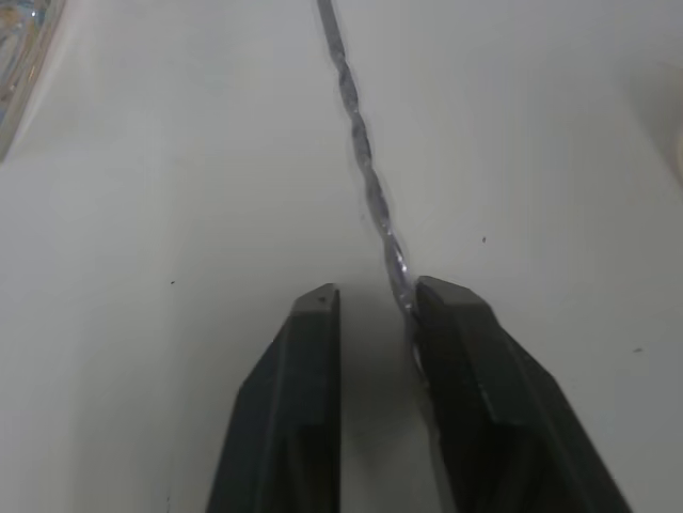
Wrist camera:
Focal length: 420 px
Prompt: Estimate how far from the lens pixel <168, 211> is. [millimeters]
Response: 115 mm.

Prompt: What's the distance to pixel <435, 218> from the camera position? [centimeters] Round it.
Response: 11 cm.

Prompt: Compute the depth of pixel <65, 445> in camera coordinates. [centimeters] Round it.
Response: 9 cm.

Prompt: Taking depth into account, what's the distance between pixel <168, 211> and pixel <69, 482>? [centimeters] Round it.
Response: 7 cm.

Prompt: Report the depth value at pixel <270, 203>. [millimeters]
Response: 113 mm.

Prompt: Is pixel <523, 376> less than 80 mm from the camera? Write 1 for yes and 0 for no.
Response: 1

